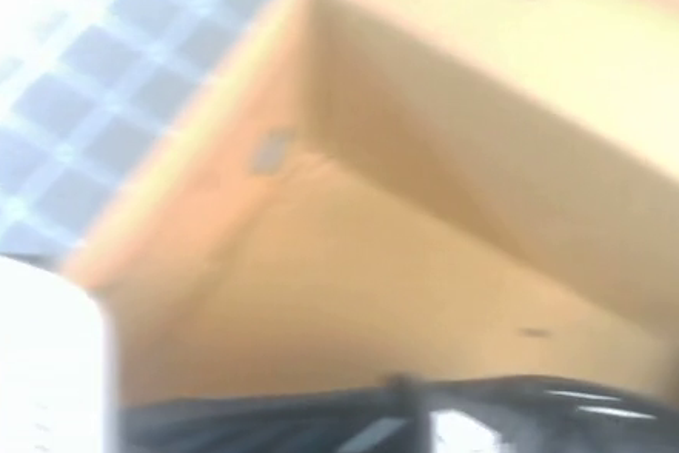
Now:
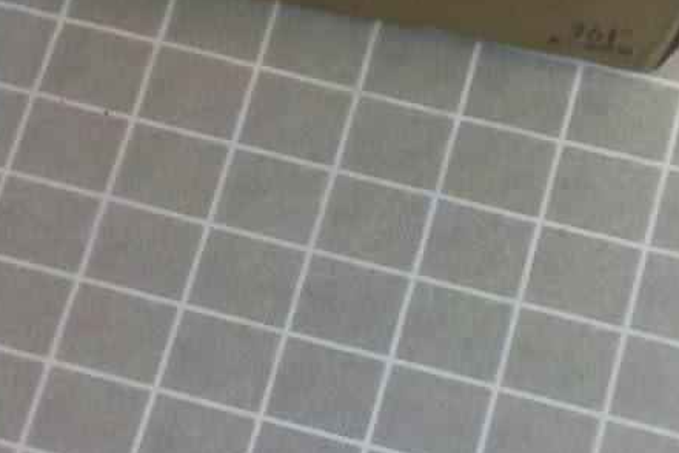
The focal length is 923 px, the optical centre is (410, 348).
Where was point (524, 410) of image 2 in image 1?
out of view
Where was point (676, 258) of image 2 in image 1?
out of view
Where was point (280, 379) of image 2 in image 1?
out of view
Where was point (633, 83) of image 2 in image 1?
out of view
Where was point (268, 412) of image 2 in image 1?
out of view
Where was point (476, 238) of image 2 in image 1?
out of view
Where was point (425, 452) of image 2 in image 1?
out of view
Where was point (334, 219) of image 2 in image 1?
out of view
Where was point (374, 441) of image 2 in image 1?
out of view
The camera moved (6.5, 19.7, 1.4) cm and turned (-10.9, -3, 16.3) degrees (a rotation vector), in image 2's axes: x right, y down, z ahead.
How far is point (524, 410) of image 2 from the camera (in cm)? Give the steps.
In image 1: out of view, so can't triangulate
Estimated depth ≈ 40.0 cm
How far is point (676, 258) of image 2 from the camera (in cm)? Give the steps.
In image 1: out of view, so can't triangulate
Estimated depth ≈ 41.2 cm
